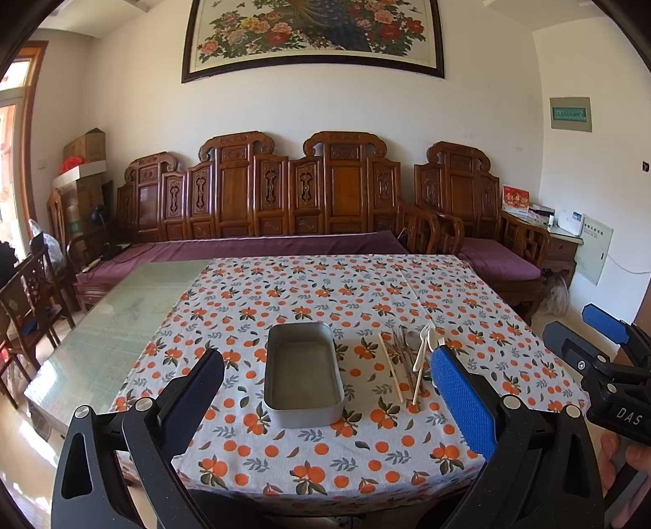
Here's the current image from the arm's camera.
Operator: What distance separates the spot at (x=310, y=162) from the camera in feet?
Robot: 5.0 ft
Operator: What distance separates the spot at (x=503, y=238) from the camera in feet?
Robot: 4.9 ft
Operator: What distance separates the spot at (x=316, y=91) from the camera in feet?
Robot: 4.5 ft
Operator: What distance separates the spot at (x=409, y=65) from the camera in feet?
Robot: 4.2 ft
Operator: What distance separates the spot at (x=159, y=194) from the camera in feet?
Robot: 5.0 ft
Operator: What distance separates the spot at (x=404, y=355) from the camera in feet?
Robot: 1.6 ft
